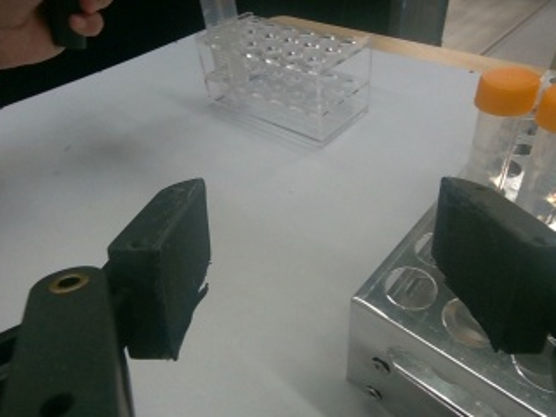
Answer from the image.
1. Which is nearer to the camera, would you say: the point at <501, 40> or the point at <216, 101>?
the point at <216, 101>
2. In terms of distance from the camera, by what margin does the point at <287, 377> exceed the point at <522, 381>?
~8.1 cm
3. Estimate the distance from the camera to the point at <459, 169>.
~30.1 cm
